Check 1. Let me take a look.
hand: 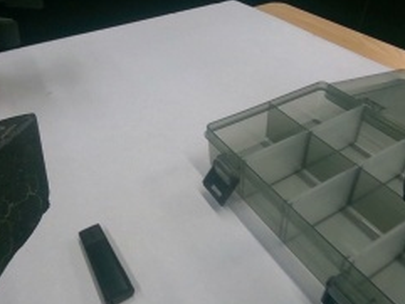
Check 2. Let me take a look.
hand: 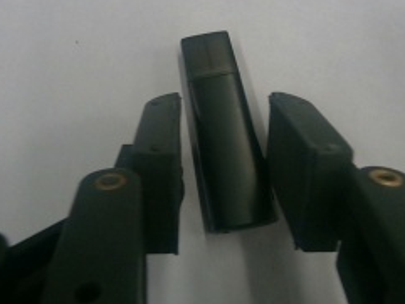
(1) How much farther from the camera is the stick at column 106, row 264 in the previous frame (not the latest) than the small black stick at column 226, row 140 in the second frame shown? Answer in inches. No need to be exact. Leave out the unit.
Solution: 5
